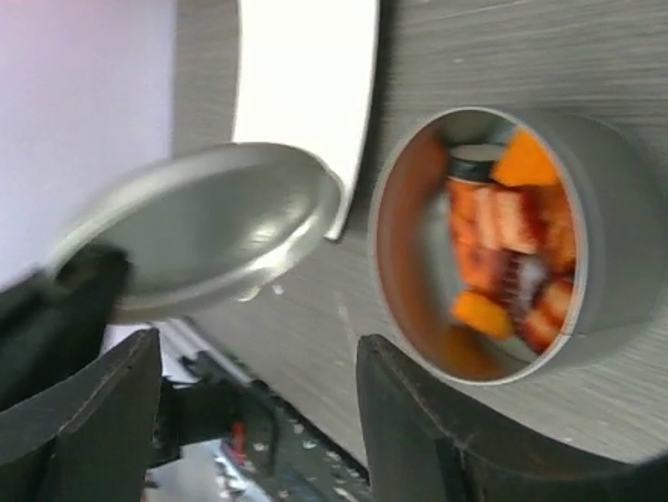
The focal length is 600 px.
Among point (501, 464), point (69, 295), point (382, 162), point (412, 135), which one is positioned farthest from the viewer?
point (382, 162)

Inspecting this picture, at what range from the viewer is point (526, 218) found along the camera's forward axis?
1.007 feet

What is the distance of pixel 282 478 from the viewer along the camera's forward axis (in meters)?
0.577

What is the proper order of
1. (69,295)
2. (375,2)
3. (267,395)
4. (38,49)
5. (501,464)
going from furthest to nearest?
(38,49) > (267,395) > (375,2) > (69,295) > (501,464)

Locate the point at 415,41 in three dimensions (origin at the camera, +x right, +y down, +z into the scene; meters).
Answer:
(0.054, -0.139, 0.412)

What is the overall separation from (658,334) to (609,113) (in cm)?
10.7

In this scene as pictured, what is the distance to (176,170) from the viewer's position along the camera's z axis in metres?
0.208

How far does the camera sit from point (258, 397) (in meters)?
0.607

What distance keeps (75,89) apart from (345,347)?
539mm

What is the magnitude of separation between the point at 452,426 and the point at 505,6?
1.055 ft

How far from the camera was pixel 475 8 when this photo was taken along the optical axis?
369 mm

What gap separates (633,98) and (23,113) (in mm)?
711

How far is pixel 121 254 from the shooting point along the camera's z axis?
0.264 metres

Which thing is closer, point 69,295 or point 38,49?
point 69,295

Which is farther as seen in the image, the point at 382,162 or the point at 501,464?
the point at 382,162

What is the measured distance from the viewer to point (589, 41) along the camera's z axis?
312 mm

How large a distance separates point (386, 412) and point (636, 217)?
0.195 m

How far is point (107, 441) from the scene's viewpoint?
9.7 centimetres

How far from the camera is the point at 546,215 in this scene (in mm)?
304

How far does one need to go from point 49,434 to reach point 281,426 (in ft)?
1.721

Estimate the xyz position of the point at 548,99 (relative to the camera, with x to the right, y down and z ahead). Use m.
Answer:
(0.112, -0.080, 0.332)

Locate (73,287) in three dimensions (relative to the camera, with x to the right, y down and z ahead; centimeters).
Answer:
(-11.1, 1.6, 24.6)

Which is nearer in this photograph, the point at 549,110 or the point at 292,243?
the point at 292,243
